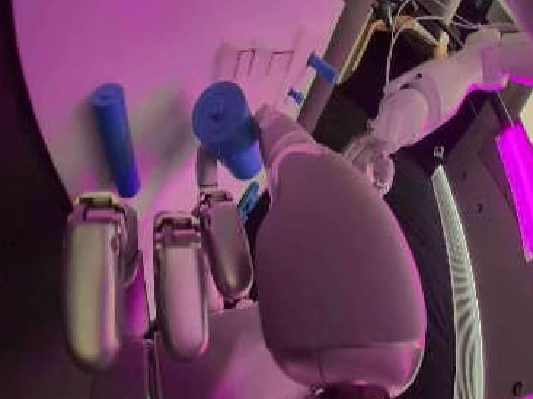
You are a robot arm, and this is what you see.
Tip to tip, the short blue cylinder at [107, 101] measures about 4.8 cm.
